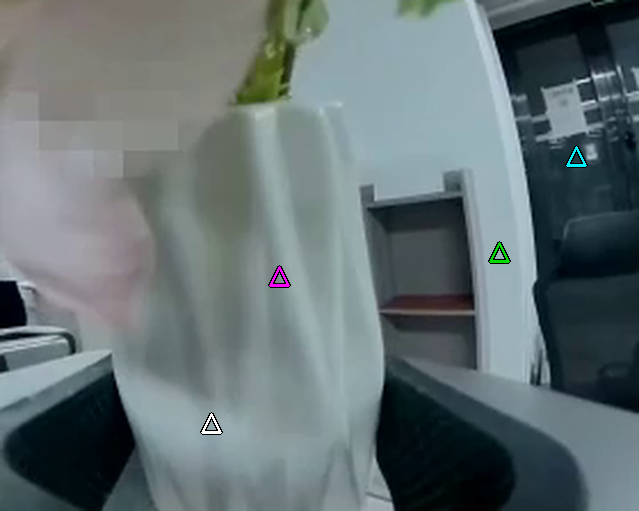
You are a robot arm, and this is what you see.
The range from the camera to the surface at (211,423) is 68 mm.
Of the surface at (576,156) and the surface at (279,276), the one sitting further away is the surface at (576,156).
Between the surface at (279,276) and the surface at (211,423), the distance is 35 mm.
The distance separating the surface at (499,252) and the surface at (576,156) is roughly 2804 mm.
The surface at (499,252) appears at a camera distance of 853 mm.
